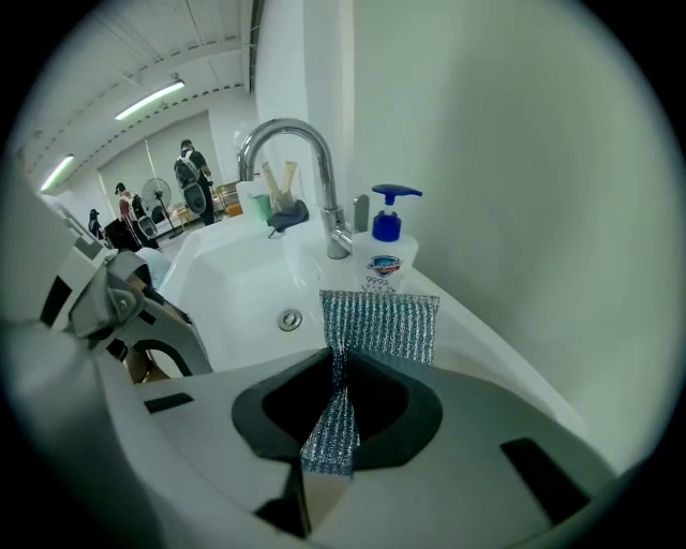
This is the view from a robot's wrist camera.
Does the camera see the spot at (485, 300) from a shorter distance than the soap bottle located at (387, 252)?
No

Under 6 cm from the camera, the spot at (396, 303)?
No

Please identify which of the spot at (401, 272) and the spot at (333, 335) is nearest the camera.
The spot at (333, 335)

How far away does the spot at (412, 156) sit from the point where this was shot?
29.3 cm

